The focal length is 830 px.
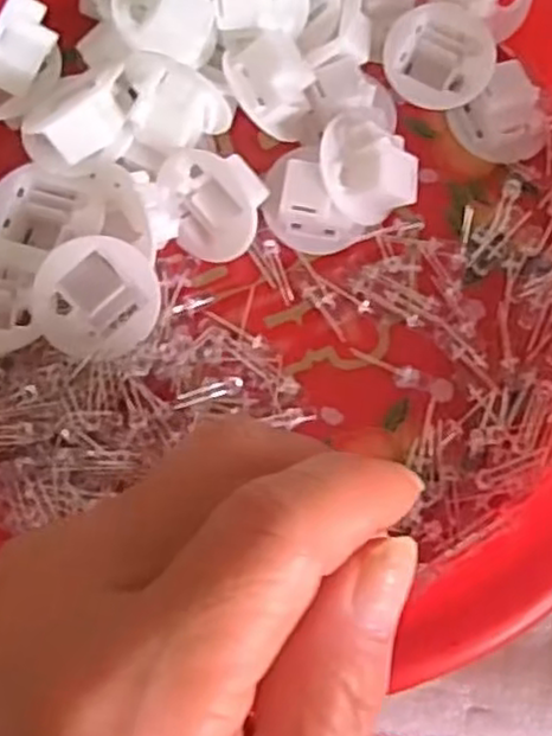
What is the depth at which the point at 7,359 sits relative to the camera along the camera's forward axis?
0.226m

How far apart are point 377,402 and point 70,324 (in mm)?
88

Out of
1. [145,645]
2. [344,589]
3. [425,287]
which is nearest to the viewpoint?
[145,645]

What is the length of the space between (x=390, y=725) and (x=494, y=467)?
7.1 centimetres

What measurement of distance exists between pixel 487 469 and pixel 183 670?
121 mm

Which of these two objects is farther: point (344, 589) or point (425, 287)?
point (425, 287)

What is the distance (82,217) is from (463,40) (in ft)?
0.420

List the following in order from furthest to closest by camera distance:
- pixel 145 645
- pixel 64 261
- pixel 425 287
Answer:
1. pixel 425 287
2. pixel 64 261
3. pixel 145 645

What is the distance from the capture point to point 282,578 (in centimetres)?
14.0

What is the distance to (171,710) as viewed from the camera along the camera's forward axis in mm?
133

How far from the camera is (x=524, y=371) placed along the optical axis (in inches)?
9.29

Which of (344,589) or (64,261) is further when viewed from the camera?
(64,261)

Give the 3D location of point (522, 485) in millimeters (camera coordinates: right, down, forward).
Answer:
(67, 31, 229)

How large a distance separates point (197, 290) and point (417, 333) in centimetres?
6.5

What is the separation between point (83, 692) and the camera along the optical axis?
0.132 metres

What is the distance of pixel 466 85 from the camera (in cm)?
24.3

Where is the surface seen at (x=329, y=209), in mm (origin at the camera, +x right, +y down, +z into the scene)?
(15, -45, 233)

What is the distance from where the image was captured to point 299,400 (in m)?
0.233

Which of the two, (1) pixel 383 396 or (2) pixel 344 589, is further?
(1) pixel 383 396

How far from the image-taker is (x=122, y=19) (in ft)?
0.721

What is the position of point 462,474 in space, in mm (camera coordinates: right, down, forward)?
(51, 28, 229)

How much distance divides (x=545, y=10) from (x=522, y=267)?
82mm

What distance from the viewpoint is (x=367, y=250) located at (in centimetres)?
24.3
